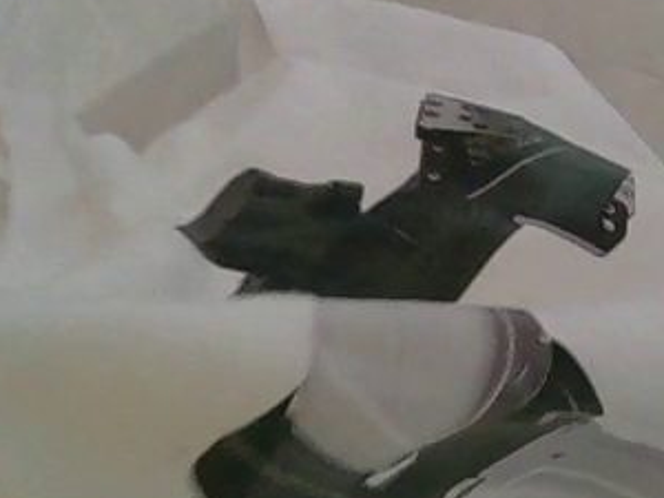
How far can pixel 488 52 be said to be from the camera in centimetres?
29.9

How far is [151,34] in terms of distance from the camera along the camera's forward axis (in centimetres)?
37.2

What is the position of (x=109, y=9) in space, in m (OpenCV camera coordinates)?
(-0.093, -0.101, 0.387)

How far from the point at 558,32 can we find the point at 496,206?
4.86 inches

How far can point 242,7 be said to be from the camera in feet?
1.189

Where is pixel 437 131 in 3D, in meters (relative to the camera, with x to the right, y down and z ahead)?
(0.028, -0.031, 0.232)

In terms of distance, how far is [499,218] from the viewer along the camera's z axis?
0.695 feet

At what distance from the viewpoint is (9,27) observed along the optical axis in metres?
0.402

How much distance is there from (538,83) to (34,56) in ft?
0.720

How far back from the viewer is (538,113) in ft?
0.929

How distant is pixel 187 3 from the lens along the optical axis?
1.226ft

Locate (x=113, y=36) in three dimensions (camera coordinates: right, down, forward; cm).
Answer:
(-8.9, -8.8, 37.9)

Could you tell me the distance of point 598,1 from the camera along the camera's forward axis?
30.9cm

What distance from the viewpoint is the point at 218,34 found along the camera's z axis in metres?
0.361
